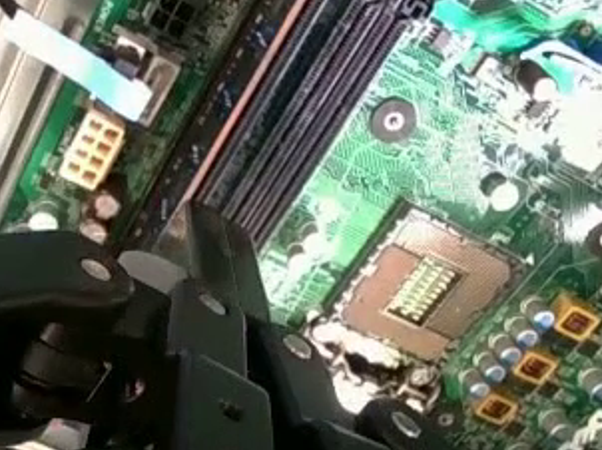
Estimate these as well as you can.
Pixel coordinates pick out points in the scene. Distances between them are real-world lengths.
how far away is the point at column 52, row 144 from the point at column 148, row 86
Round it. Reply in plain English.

The Euclidean distance from the point at column 148, row 86 to the point at column 52, row 144 measures 0.03 m.

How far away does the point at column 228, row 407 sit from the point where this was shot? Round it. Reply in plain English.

The point at column 228, row 407 is at a depth of 0.09 m.

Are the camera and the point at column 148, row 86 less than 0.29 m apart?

yes

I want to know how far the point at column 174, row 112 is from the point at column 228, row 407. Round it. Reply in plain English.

Measured in 3D, the distance from the point at column 174, row 112 to the point at column 228, row 407 is 0.12 m.

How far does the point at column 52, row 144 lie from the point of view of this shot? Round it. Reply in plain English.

From where the picture was taken, the point at column 52, row 144 is about 0.20 m away.

